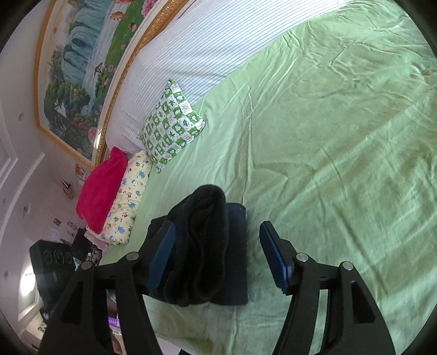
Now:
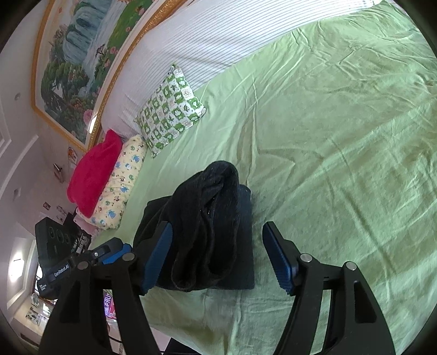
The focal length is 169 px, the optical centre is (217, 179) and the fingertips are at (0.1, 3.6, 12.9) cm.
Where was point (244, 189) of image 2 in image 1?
[238, 207]
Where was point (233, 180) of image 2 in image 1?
[221, 203]
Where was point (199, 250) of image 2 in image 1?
[190, 270]
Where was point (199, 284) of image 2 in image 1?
[191, 301]
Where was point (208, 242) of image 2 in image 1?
[198, 262]
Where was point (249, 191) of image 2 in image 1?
[243, 208]
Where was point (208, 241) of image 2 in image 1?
[199, 261]
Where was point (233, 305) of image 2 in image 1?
[229, 319]
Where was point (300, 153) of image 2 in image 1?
[292, 167]
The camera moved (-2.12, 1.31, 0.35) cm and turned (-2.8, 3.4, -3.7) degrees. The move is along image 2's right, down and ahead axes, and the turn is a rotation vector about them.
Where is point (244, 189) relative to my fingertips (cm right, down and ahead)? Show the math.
Same point in image 1: (238, 207)
Lens distortion: small
Without the rotation = (238, 207) rotated by (2.8, -3.4, 3.7) degrees = (226, 199)
Shift in x = 226 - 244 = -18 px
Pixels from centre = 226 - 217 = 9 px
Depth = (focal length × move right - pixels from centre × move ahead) / shift = (169 × (-2.12) - 9 × 0.35) / (-18) = (-358.28 - 3.15) / (-18) = -361.43 / (-18) = 20.1 cm
Right of the camera = (x - centre x) × depth / focal length = (244 - 217) × 20.1 / 169 = 3.2 cm
Down from the camera = (y - centre y) × depth / focal length = (189 - 179) × 20.1 / 169 = 1.2 cm
Offset = (right, down, depth) - fingertips = (3.2, 1.2, 20.1) - (0.1, 3.6, 12.9) = (3.1, -2.4, 7.2) cm
If I closed now, would that point be between the fingertips? no
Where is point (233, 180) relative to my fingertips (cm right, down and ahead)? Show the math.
Same point in image 1: (221, 203)
Lens distortion: small
Without the rotation = (221, 203) rotated by (2.8, -3.4, 3.7) degrees = (210, 195)
Shift in x = 210 - 233 = -23 px
Pixels from centre = 210 - 217 = -7 px
Depth = (focal length × move right - pixels from centre × move ahead) / shift = (169 × (-2.12) - (-7) × 0.35) / (-23) = (-358.28 - (-2.45)) / (-23) = -355.83 / (-23) = 15.5 cm
Right of the camera = (x - centre x) × depth / focal length = (233 - 217) × 15.5 / 169 = 1.5 cm
Down from the camera = (y - centre y) × depth / focal length = (180 - 179) × 15.5 / 169 = 0.1 cm
Offset = (right, down, depth) - fingertips = (1.5, 0.1, 15.5) - (0.1, 3.6, 12.9) = (1.4, -3.5, 2.6) cm
If I closed now, would that point be between the fingertips? no
